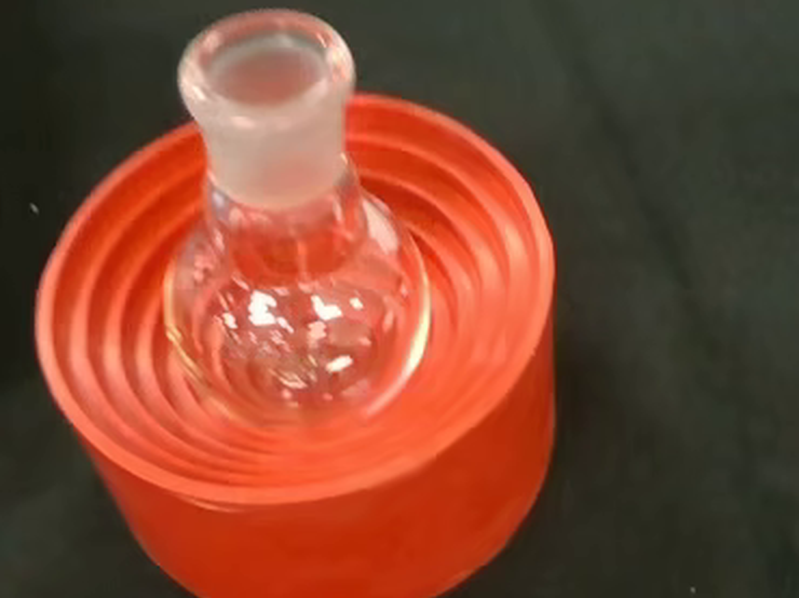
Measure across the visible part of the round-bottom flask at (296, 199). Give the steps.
True size ≈ 7.3 cm
Edges: (296, 14), (296, 422)
Size in the image = 422 - 14 = 408 px
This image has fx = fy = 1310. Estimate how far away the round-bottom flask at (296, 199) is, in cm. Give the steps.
Distance from the camera = focal length · true size / size in the image = 1310 · 7.3 / 408 = 23.4 cm
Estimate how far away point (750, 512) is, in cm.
25.2
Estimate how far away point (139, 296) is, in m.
0.258
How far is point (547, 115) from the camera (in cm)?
31.8
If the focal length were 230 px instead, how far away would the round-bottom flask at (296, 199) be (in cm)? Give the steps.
Distance from the camera = focal length · true size / size in the image = 230 · 7.3 / 408 = 4.1 cm
